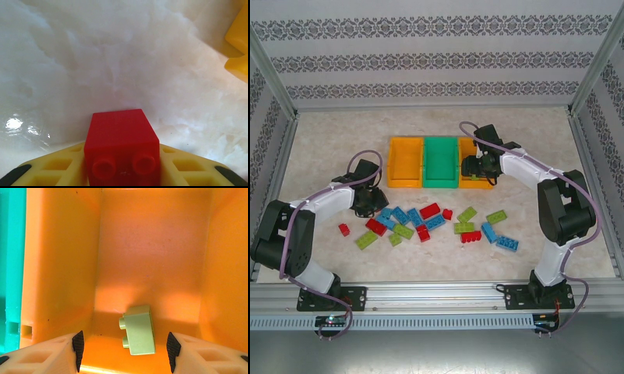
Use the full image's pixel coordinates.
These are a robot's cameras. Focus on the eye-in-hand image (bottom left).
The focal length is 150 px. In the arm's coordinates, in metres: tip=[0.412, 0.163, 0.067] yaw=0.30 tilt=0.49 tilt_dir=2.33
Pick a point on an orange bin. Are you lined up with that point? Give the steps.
Orange bin: at (155, 246)
Spot straight below the gripper: (131, 329)
Offset right in the image ≈ 0.017 m
Offset up in the image ≈ 0.068 m
Image right, in the arm's axes = (cos(yaw), sin(yaw)) = (cos(0.30), sin(0.30)) = (0.955, 0.296)
Image up, in the arm's axes = (-sin(yaw), cos(yaw)) = (-0.296, 0.955)
Move = offset right × image right + offset up × image up = 0.017 × (0.955, 0.296) + 0.068 × (-0.296, 0.955) = (-0.004, 0.070) m
Goal = tip + move = (0.412, 0.163) + (-0.004, 0.070) = (0.408, 0.233) m
Length of the move = √((-0.004)² + 0.070²) = 0.070 m
Lined up (within 0.02 m)? 0.070 ≥ 0.02, so no
